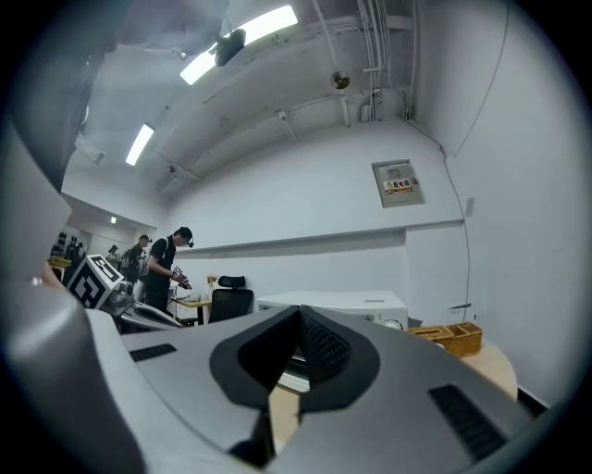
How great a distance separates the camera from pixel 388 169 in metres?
1.273

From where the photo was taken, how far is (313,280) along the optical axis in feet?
4.718

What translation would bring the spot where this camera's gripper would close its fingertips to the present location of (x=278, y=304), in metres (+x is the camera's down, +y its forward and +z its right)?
(0.144, 0.273, -0.048)

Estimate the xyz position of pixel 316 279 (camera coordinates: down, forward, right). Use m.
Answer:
(0.454, 1.429, 0.200)

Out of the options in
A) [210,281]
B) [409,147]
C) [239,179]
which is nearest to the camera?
[409,147]

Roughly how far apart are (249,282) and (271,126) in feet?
7.335

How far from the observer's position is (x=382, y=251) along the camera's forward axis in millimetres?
1244

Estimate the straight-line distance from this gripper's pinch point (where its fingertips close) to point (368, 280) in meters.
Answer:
1.378

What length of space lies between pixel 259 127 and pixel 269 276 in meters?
2.115

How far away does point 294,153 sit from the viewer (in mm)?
1785

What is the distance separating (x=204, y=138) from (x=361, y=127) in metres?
2.544

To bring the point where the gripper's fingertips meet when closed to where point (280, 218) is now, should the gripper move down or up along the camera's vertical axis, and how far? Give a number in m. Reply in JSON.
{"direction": "up", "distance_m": 0.254}

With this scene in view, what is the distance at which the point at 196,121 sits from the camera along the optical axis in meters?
1.576

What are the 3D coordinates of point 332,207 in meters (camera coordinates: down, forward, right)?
(-0.293, 1.408, 0.360)

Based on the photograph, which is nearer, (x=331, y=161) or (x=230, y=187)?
(x=331, y=161)

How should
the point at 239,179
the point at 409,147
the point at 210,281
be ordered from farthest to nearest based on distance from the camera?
the point at 239,179, the point at 210,281, the point at 409,147

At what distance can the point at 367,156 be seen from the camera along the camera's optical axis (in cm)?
139.0

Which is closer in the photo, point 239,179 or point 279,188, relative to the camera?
point 279,188

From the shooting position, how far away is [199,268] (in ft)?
7.018

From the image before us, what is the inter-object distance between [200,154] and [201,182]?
66.6cm

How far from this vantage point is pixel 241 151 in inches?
83.01

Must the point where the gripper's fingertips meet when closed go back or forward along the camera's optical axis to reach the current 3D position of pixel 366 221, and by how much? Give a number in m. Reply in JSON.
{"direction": "forward", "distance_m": 1.139}

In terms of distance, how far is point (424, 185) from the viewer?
1084 mm

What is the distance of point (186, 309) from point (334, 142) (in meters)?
3.860

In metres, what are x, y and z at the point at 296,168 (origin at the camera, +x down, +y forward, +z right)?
(-0.884, 1.707, -0.018)

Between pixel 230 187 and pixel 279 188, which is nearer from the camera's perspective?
pixel 279 188

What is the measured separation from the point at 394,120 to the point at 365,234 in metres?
1.692
